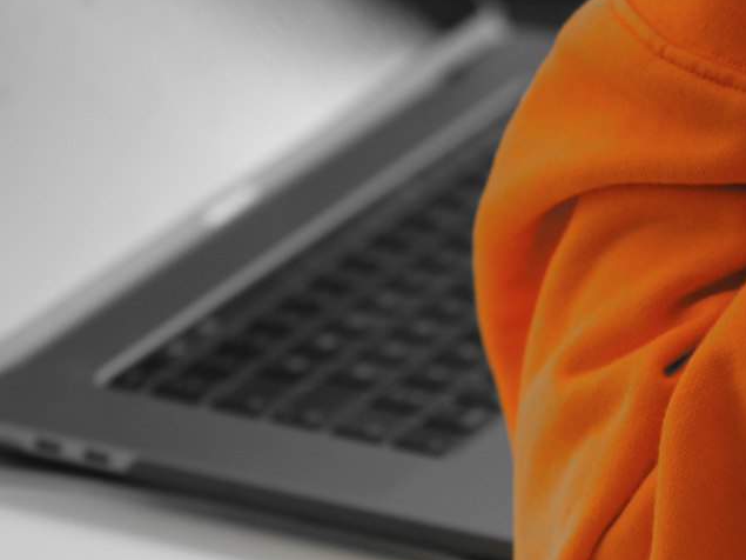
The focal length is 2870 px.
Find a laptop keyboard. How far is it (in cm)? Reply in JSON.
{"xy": [351, 328], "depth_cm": 116.3}
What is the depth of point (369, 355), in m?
1.144
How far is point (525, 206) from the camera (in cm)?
91.8
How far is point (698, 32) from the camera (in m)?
0.890
